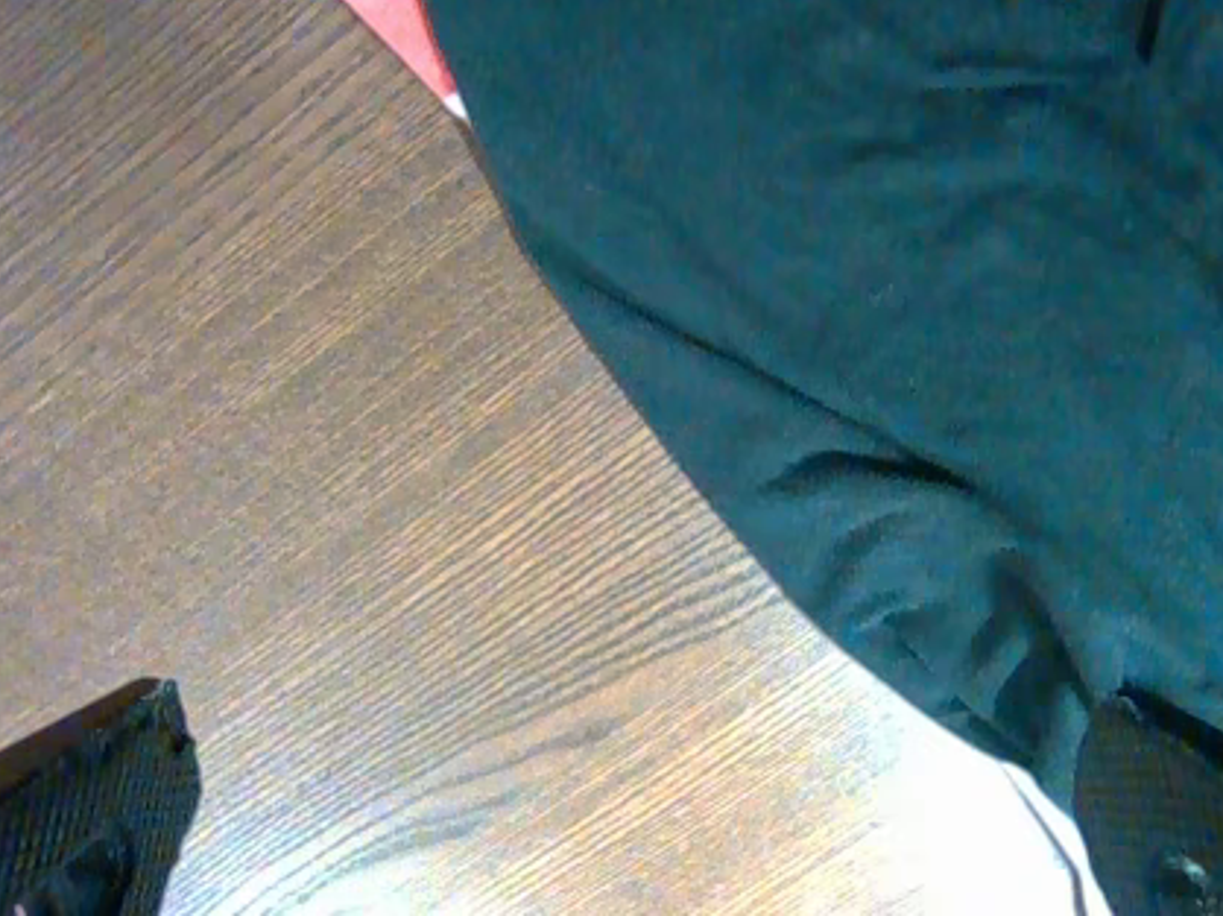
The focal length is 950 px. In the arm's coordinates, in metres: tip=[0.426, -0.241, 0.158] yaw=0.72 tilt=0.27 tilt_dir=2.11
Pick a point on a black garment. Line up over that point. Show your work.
Black garment: at (1016, 194)
Going straight down, the gripper lands at: (608, 415)
Error right in the image: about 0.105 m
Error up in the image: about 0.059 m
Image right, in the arm's axes = (cos(yaw), sin(yaw)) = (cos(0.72), sin(0.72)) = (0.752, 0.659)
Image up, in the arm's axes = (-sin(yaw), cos(yaw)) = (-0.659, 0.752)
Move = error right * image right + error up * image up = 0.105 * (0.752, 0.659) + 0.059 * (-0.659, 0.752) = (0.040, 0.114) m
Target = tip + move = (0.426, -0.241) + (0.040, 0.114) = (0.466, -0.127) m
Distance to move = sqrt(0.040^2 + 0.114^2) = 0.121 m
Lined up before moving (within 0.02 m)? 0.121 >= 0.02, so no
